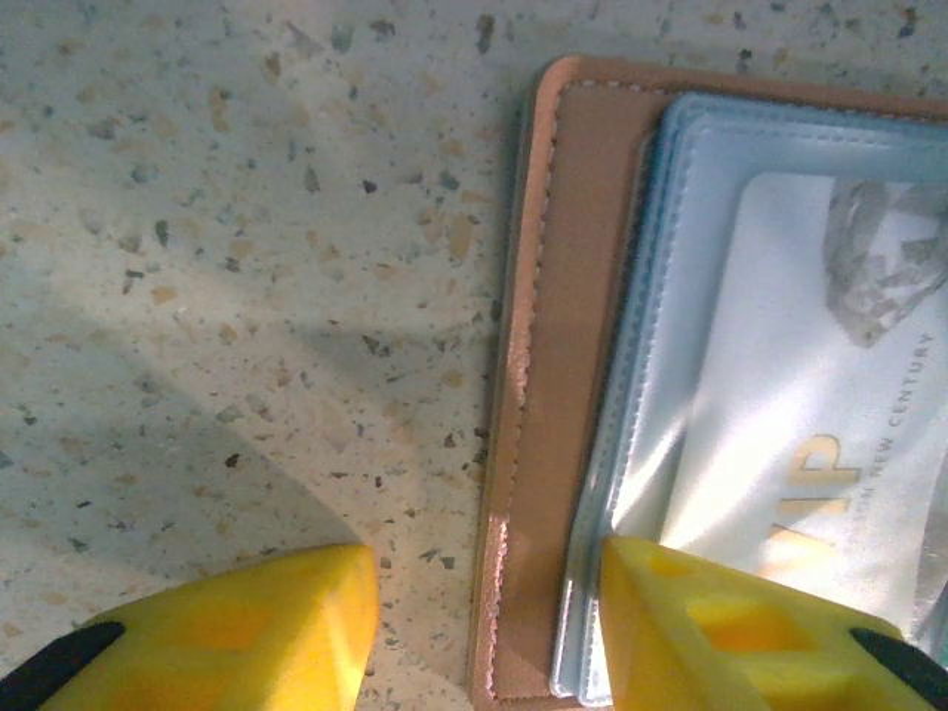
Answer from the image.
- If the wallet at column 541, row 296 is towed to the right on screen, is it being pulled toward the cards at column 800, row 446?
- Yes.
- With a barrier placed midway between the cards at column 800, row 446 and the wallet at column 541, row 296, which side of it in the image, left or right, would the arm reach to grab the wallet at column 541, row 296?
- Left.
